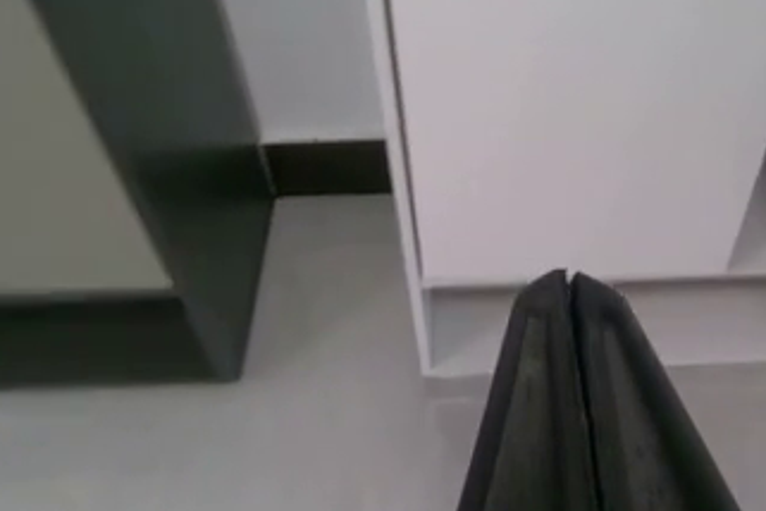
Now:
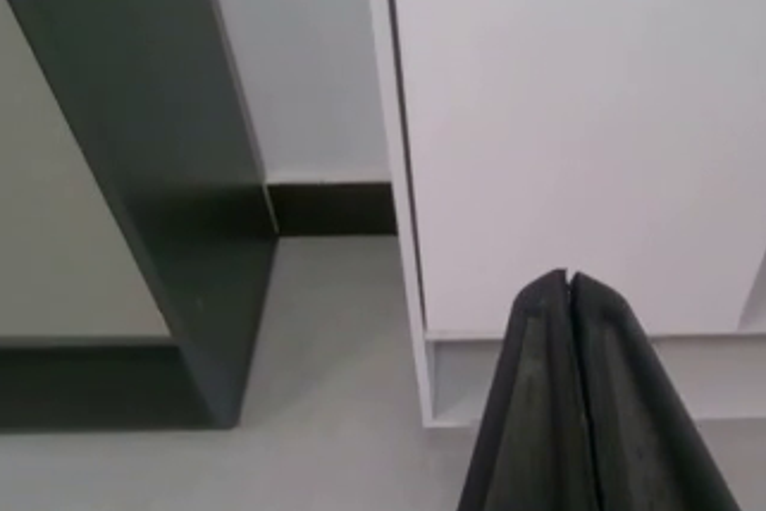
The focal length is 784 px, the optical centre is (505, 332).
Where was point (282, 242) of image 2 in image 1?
[279, 202]
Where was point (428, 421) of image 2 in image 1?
[426, 369]
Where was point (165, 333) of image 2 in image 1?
[167, 285]
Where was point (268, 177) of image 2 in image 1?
[263, 137]
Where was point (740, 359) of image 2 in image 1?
[731, 305]
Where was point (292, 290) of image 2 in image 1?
[290, 249]
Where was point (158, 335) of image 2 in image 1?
[160, 287]
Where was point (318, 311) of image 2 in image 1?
[316, 269]
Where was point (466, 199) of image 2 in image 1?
[457, 144]
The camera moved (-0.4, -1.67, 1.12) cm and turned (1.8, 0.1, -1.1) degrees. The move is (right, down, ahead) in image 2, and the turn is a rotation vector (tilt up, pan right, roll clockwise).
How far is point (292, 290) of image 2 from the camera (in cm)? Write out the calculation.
Same point in image 1: (290, 249)
Lens distortion: small
With the camera's turn undone = (290, 249) rotated by (-1.8, -0.1, 1.1) degrees = (291, 270)
Shift in y = 270 - 290 = -20 px
Pixels from centre = 270 - 332 = -62 px
Depth = (focal length * move down - pixels from centre * move ahead) / shift = (784 * (-1.67) - (-62) * 1.12) / (-20) = (-1309.28 - (-69.44)) / (-20) = -1239.84 / (-20) = 62.0 cm
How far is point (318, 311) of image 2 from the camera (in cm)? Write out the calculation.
Same point in image 1: (316, 269)
Lens distortion: small
With the camera's turn undone = (316, 269) rotated by (-1.8, -0.1, 1.1) degrees = (316, 290)
Shift in y = 290 - 311 = -21 px
Pixels from centre = 290 - 332 = -42 px
Depth = (focal length * move down - pixels from centre * move ahead) / shift = (784 * (-1.67) - (-42) * 1.12) / (-21) = (-1309.28 - (-47.04)) / (-21) = -1262.24 / (-21) = 60.1 cm
